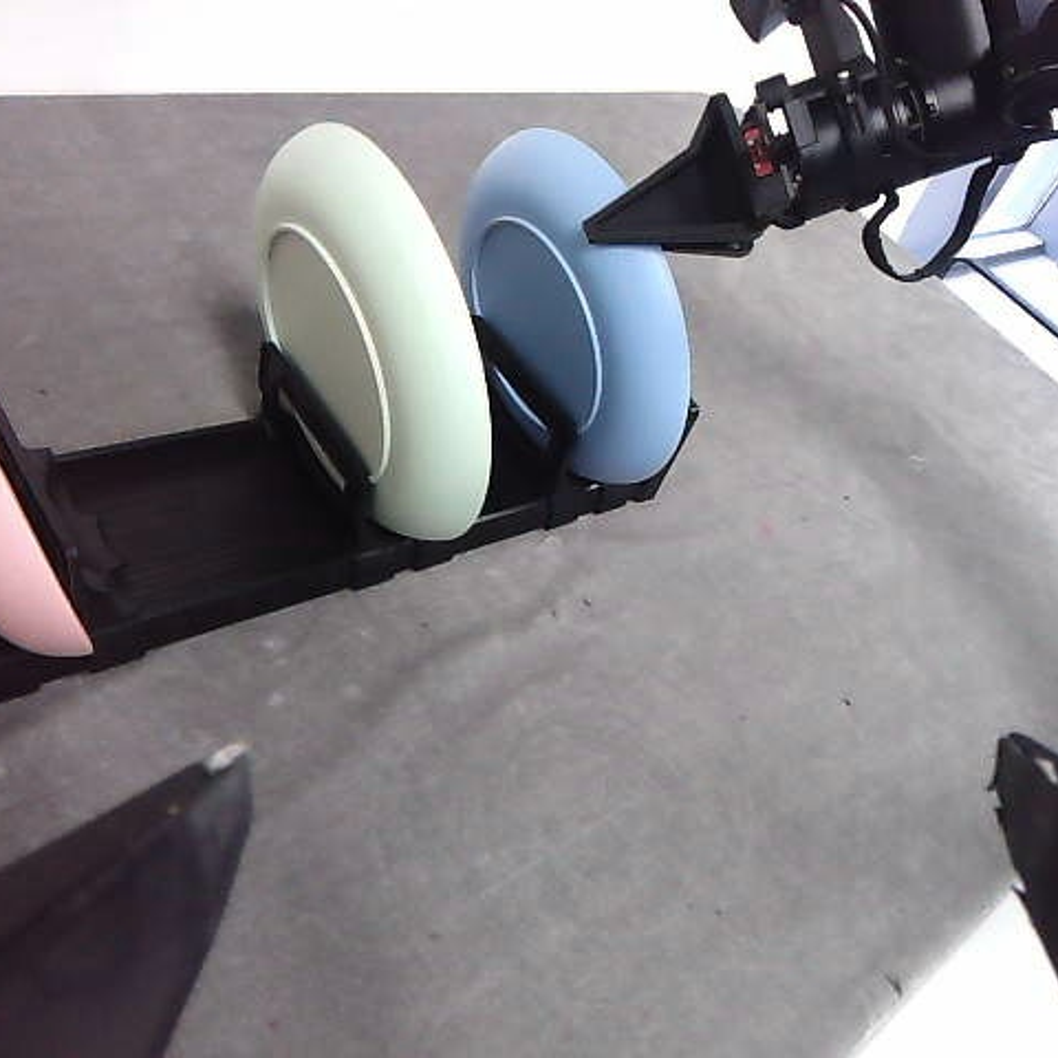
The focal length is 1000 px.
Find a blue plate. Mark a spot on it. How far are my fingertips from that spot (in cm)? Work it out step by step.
Where the fingertips would meet: at (632, 770), depth: about 12.3 cm
Blue plate: at (591, 318), depth: about 48.6 cm
Forward = object depth - fingertip depth = 48.6 - 12.3 = 36.3 cm
Right of the fingertips: about -1.7 cm
Down from the fingertips: about -13.3 cm
Straight-line distance = sqrt(forward^2 + right^2 + down^2) = sqrt(36.3^2 + (-1.7)^2 + (-13.3)^2) = 38.7 cm
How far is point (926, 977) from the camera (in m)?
0.484
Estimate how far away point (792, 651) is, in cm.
60.3
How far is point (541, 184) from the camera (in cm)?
48.6
